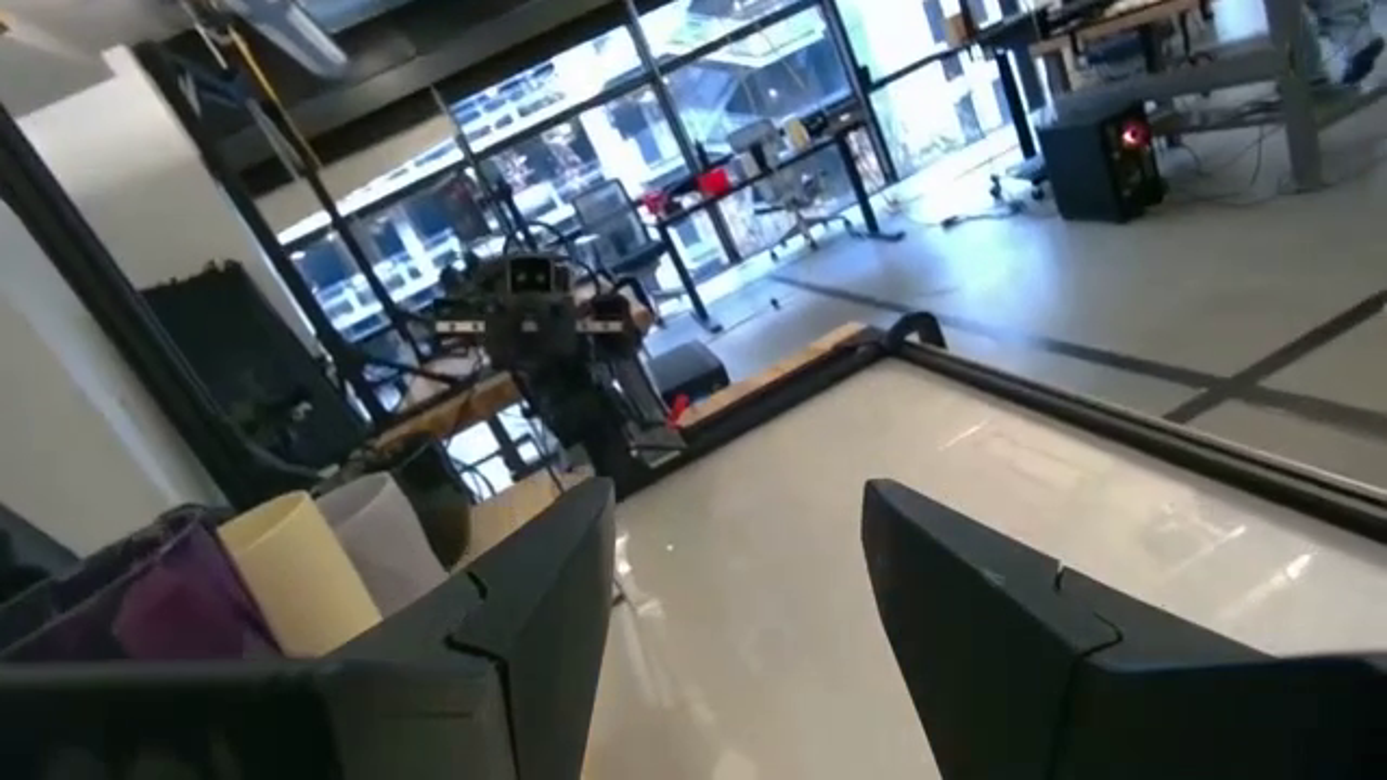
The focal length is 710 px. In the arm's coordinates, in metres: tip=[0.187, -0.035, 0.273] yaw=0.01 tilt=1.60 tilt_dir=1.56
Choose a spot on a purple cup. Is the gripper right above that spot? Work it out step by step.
Purple cup: at (131, 612)
Going straight down, the gripper lands: below the picture
Gap right in the picture ≈ -0.202 m
Gap up in the picture ≈ 0.085 m
Picture right, in the arm's axes = (cos(yaw), sin(yaw)) = (cos(0.01), sin(0.01)) = (1.000, 0.010)
Picture up, in the arm's axes = (-sin(yaw), cos(yaw)) = (-0.010, 1.000)
Move = gap right × picture right + gap up × picture up = -0.202 × (1.000, 0.010) + 0.085 × (-0.010, 1.000) = (-0.203, 0.083) m
Target = tip + move = (0.187, -0.035) + (-0.203, 0.083) = (-0.016, 0.048) m
Distance to move = √((-0.203)² + 0.083²) = 0.219 m
Lined up (within 0.02 m)? 0.219 ≥ 0.02, so no
